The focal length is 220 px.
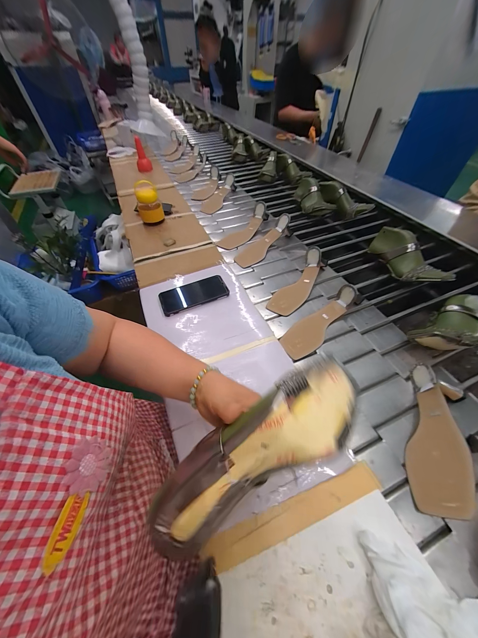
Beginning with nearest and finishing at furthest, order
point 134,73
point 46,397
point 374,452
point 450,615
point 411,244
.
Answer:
point 46,397 < point 450,615 < point 374,452 < point 411,244 < point 134,73

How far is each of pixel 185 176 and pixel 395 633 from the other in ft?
5.045

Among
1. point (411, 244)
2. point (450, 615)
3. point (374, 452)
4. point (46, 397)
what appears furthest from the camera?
point (411, 244)

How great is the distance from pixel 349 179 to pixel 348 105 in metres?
0.915

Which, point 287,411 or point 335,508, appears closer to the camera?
point 287,411

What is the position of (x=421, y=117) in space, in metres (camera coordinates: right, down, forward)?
(0.847, -0.934, 1.040)

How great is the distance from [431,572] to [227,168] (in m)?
1.689

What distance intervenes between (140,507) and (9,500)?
145 millimetres

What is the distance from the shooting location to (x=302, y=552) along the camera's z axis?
27.2 centimetres

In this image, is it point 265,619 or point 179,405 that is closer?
point 265,619

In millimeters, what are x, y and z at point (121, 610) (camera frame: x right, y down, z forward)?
(-109, 270, 208)

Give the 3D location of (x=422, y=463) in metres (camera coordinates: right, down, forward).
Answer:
(0.294, 0.231, 0.358)

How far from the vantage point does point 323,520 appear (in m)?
0.290

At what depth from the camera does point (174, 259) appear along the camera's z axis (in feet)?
2.127

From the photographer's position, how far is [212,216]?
3.006ft

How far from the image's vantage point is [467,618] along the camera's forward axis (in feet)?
0.758

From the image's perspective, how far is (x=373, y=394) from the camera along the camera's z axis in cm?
44.4

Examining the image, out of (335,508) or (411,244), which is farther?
(411,244)

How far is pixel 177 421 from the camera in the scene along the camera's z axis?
382 mm

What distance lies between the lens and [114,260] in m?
0.885

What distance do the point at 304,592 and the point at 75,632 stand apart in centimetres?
22.7

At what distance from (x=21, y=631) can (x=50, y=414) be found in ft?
0.386

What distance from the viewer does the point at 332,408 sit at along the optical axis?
21.7cm
